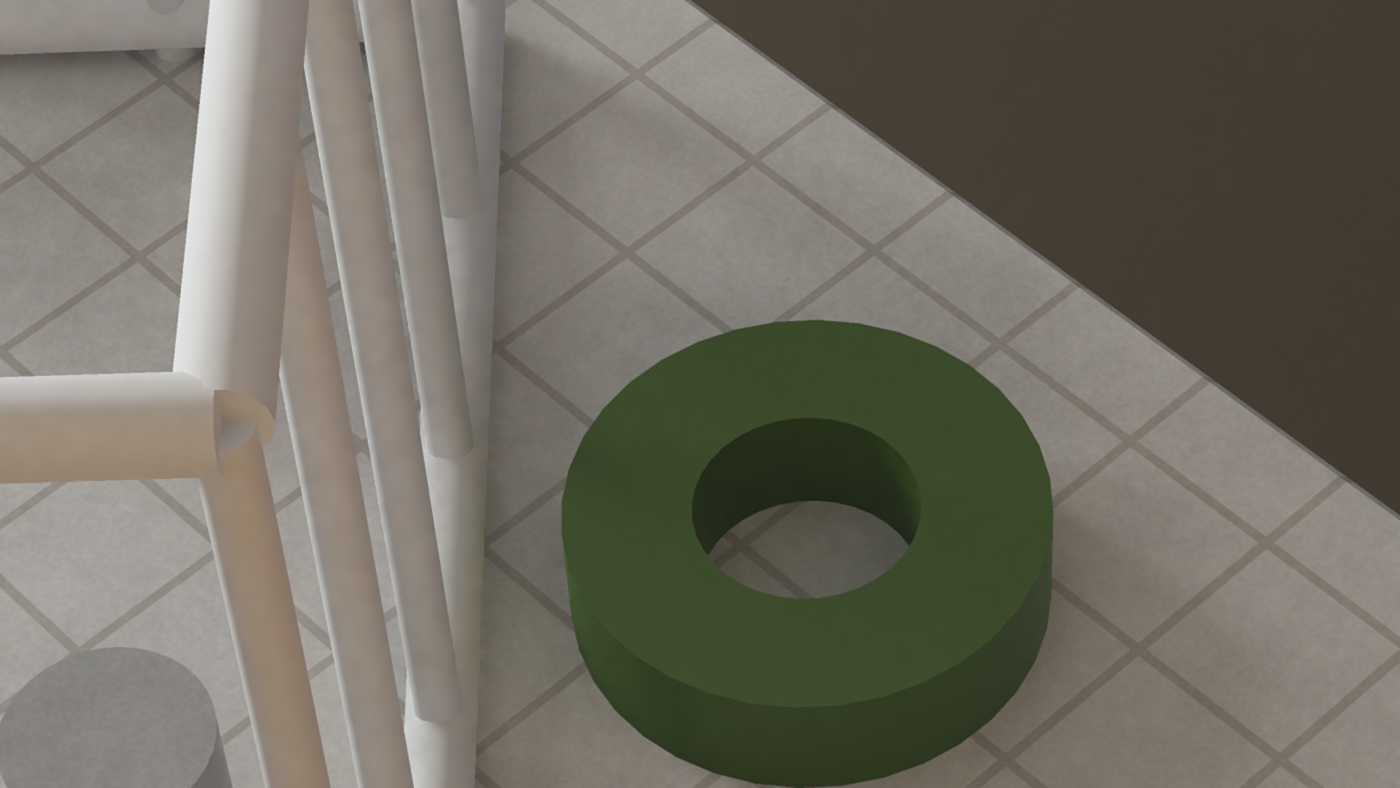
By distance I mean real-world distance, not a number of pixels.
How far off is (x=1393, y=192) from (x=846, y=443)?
18.70 inches

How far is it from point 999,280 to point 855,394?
47mm

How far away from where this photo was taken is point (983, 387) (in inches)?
24.41

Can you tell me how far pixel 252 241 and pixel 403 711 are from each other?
20.6 cm

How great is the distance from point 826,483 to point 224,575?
0.219 metres

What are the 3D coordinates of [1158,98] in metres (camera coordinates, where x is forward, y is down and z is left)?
(1.124, -0.076, -0.118)

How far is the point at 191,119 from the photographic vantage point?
68.7cm

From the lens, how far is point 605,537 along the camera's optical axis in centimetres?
60.6

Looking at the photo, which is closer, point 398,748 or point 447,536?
point 398,748

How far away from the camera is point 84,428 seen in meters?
0.402

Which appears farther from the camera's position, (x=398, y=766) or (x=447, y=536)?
(x=447, y=536)

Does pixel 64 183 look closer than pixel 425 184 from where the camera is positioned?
No

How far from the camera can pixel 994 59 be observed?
1.175 meters

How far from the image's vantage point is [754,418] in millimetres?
618

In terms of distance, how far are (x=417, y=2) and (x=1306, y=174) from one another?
1.670ft

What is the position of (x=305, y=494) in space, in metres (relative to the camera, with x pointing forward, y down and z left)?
(0.486, 0.011, 0.044)

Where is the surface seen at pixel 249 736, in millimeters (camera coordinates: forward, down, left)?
(611, 48, 63)

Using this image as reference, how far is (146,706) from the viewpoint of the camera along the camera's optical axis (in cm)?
56.7

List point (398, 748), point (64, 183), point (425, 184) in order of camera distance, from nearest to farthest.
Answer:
1. point (398, 748)
2. point (425, 184)
3. point (64, 183)

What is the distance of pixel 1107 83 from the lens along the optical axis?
1139 mm

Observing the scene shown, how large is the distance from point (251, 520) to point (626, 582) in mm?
191

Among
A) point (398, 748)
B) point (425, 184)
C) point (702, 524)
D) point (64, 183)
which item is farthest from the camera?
point (64, 183)

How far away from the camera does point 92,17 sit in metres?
0.688
